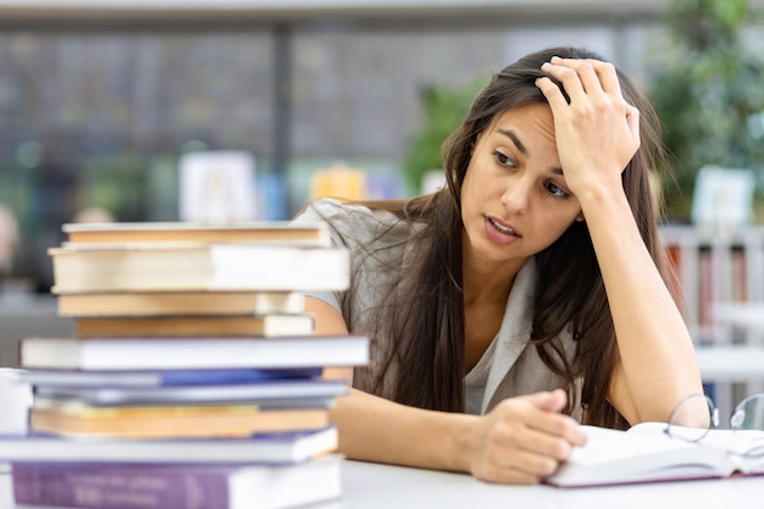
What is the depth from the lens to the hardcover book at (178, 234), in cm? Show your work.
Edges: (66, 233), (328, 233)
Actual size across the view ≈ 18.5 cm
Size in pixels = 328 - 66 = 262 px
Focal length ≈ 2050 px
Distance = focal length * actual size / size in pixels = 2050 * 18.5 / 262 = 144.8 cm
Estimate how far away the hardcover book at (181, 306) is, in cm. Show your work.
Edges: (57, 304), (303, 304)
Actual size across the view ≈ 17.1 cm
Size in pixels = 303 - 57 = 246 px
Distance = focal length * actual size / size in pixels = 2050 * 17.1 / 246 = 142.5 cm
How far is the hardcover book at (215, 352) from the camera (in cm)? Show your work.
Edges: (19, 354), (369, 352)
Actual size across the view ≈ 24.1 cm
Size in pixels = sqrt((369 - 19)^2 + (354 - 352)^2) = 350 px
Distance = focal length * actual size / size in pixels = 2050 * 24.1 / 350 = 141.2 cm
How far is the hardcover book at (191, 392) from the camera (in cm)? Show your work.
Edges: (35, 396), (346, 386)
Actual size across the view ≈ 21.4 cm
Size in pixels = sqrt((346 - 35)^2 + (396 - 386)^2) = 311 px
Distance = focal length * actual size / size in pixels = 2050 * 21.4 / 311 = 141.1 cm
